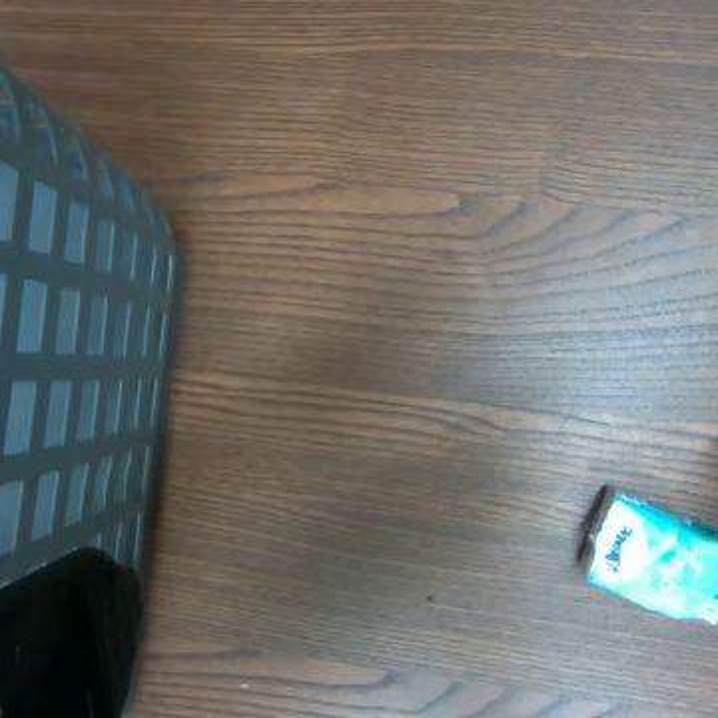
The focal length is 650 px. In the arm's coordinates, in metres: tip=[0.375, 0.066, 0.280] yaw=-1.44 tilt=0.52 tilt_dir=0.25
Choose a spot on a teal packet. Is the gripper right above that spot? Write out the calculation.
Teal packet: pixel (659, 559)
Where the gripper would land: (464, 447)
Error right in the image ≈ 0.104 m
Error up in the image ≈ -0.057 m
Image right, in the arm's axes = (cos(yaw), sin(yaw)) = (cos(-1.44), sin(-1.44)) = (0.130, -0.991)
Image up, in the arm's axes = (-sin(yaw), cos(yaw)) = (0.991, 0.130)
Move = error right × image right + error up × image up = 0.104 × (0.130, -0.991) + (-0.057) × (0.991, 0.130) = (-0.043, -0.110) m
Target = tip + move = (0.375, 0.066) + (-0.043, -0.110) = (0.332, -0.044) m
Length of the move = √((-0.043)² + (-0.110)²) = 0.118 m
Lined up (within 0.02 m)? 0.118 ≥ 0.02, so no
